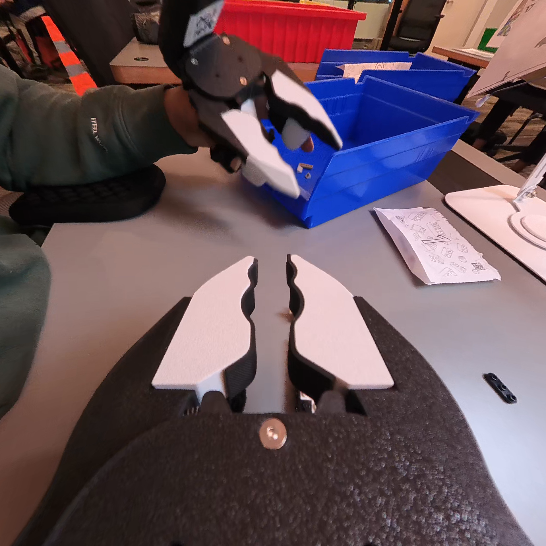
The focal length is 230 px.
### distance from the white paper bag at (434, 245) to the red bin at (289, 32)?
Roughly 0.687 m.

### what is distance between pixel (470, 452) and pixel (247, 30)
Roughly 0.842 m.

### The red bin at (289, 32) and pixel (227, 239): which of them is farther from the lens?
The red bin at (289, 32).

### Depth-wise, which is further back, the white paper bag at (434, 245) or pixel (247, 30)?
Pixel (247, 30).

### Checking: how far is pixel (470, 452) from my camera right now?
Roughly 0.050 m.

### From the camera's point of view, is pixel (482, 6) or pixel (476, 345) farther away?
Pixel (482, 6).

